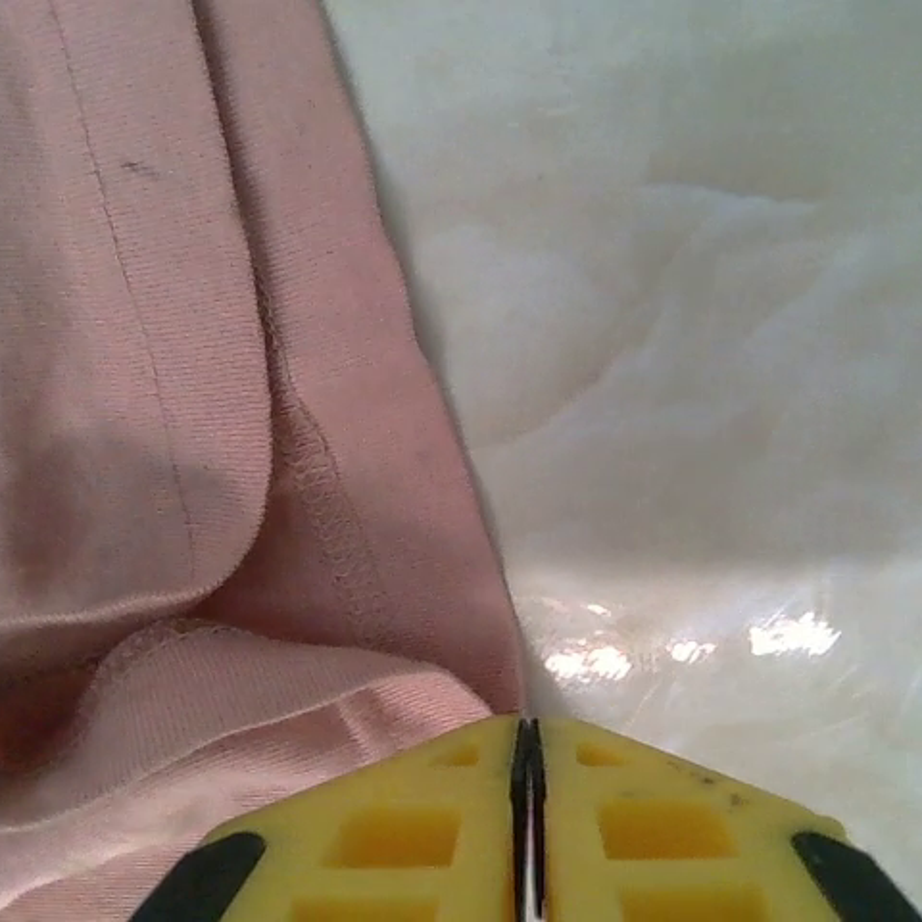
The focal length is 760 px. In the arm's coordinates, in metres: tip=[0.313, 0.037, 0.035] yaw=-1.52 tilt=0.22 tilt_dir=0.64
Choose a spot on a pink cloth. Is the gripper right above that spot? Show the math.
Pink cloth: at (208, 586)
Spot straight below the gripper: (551, 644)
Error right in the picture: about -0.052 m
Error up in the picture: about 0.011 m
Picture right, in the arm's axes = (cos(yaw), sin(yaw)) = (cos(-1.52), sin(-1.52)) = (0.051, -0.999)
Picture up, in the arm's axes = (-sin(yaw), cos(yaw)) = (0.999, 0.051)
Move = error right * picture right + error up * picture up = -0.052 * (0.051, -0.999) + 0.011 * (0.999, 0.051) = (0.008, 0.053) m
Goal = tip + move = (0.313, 0.037) + (0.008, 0.053) = (0.321, 0.090) m
Distance to move = sqrt(0.008^2 + 0.053^2) = 0.054 m
Lined up (within 0.02 m)? 0.054 >= 0.02, so no
